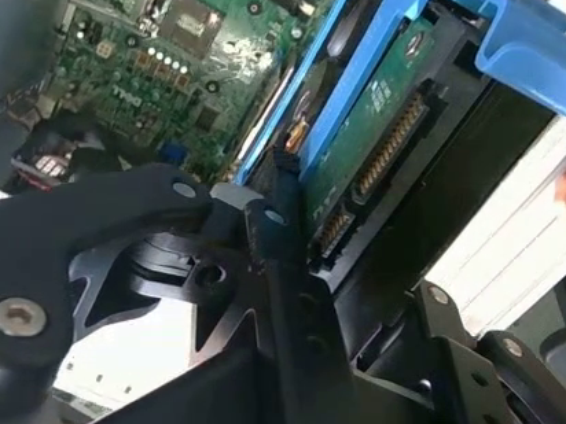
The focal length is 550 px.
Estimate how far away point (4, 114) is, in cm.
41.8
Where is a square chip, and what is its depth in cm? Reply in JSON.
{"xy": [191, 24], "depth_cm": 43.9}
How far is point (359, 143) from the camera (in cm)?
12.2
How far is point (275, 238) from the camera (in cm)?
11.2
